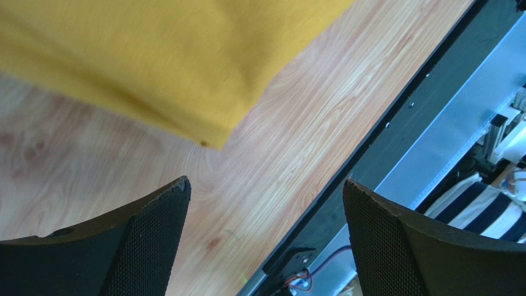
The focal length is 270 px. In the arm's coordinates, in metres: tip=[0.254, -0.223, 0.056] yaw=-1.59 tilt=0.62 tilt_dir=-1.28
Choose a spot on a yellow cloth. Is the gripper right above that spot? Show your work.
Yellow cloth: at (172, 62)
Where the gripper would land: (224, 139)
Gap right in the image ~ -0.024 m
Gap up in the image ~ 0.060 m
Image right, in the arm's axes = (cos(yaw), sin(yaw)) = (cos(-1.59), sin(-1.59)) = (-0.019, -1.000)
Image up, in the arm's axes = (-sin(yaw), cos(yaw)) = (1.000, -0.019)
Move = gap right * image right + gap up * image up = -0.024 * (-0.019, -1.000) + 0.060 * (1.000, -0.019) = (0.060, 0.023) m
Target = tip + move = (0.254, -0.223) + (0.060, 0.023) = (0.314, -0.200) m
Length of the move = sqrt(0.060**2 + 0.023**2) = 0.064 m
Lined up (within 0.02 m)? 0.064 >= 0.02, so no
